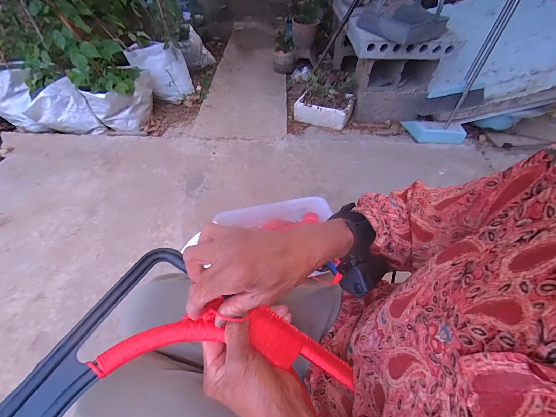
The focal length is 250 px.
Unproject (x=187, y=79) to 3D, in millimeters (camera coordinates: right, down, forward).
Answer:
(-615, -876, 1714)

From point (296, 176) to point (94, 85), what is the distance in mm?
1186

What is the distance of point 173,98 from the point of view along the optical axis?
1.670 meters

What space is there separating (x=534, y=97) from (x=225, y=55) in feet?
7.117

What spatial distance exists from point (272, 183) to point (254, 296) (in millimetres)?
911

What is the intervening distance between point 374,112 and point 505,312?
1554 mm

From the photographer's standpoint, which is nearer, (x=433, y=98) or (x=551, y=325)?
(x=551, y=325)

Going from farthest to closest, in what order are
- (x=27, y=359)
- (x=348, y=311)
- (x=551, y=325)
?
1. (x=27, y=359)
2. (x=348, y=311)
3. (x=551, y=325)

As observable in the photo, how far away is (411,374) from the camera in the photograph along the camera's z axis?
233 millimetres

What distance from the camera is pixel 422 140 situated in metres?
1.360

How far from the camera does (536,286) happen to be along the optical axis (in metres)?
0.161

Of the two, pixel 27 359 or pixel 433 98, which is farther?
pixel 433 98

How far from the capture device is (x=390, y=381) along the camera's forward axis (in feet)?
0.839

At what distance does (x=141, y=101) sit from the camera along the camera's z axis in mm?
1441

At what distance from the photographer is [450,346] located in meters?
0.199

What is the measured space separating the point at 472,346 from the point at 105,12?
2.065 meters

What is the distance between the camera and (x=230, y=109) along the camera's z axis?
159.9 centimetres

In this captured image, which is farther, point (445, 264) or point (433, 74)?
point (433, 74)

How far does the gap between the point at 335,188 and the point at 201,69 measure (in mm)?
1560

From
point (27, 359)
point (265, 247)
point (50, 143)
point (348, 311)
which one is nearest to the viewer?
point (265, 247)

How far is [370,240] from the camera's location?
11.92 inches

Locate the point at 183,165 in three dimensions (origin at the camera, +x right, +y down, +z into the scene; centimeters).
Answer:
(-45.9, -20.9, 123.1)

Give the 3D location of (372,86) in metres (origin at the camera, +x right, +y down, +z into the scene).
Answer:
(0.525, -0.678, 1.403)
